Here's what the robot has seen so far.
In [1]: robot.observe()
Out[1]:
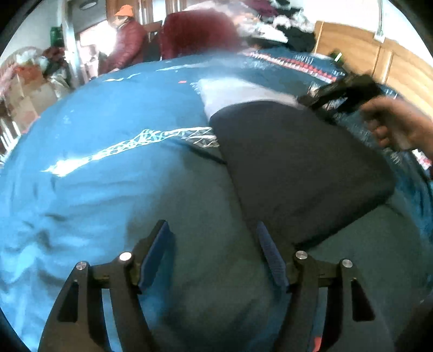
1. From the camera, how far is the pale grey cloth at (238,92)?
282 mm
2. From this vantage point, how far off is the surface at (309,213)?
119 mm
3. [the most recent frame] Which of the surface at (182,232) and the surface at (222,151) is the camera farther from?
The surface at (222,151)
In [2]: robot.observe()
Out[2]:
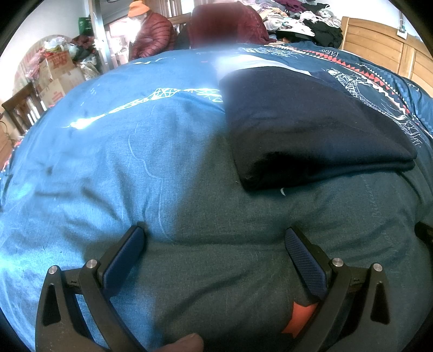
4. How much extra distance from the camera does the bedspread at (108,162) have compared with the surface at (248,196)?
29 mm
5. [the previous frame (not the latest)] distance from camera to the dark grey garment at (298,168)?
150 mm
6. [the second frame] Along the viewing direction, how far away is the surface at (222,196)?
103 mm
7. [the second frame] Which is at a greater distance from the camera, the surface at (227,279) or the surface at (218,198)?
The surface at (218,198)
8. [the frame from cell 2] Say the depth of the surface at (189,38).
1024 mm
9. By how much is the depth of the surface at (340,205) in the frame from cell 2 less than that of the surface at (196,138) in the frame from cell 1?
130 mm
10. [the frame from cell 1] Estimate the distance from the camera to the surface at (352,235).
119 mm
